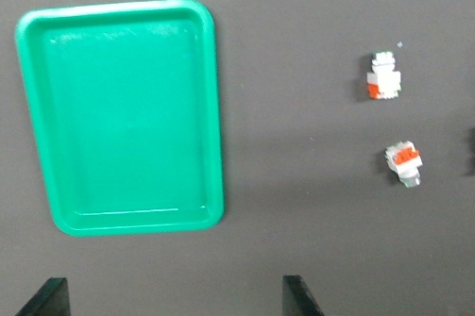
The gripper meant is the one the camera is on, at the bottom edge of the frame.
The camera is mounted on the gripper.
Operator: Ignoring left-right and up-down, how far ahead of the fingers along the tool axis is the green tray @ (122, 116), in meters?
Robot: That'd be 0.388 m.
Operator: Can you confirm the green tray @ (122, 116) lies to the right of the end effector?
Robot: no
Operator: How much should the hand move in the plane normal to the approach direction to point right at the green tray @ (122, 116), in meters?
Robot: Move the gripper 0.106 m to the left and 0.097 m up.
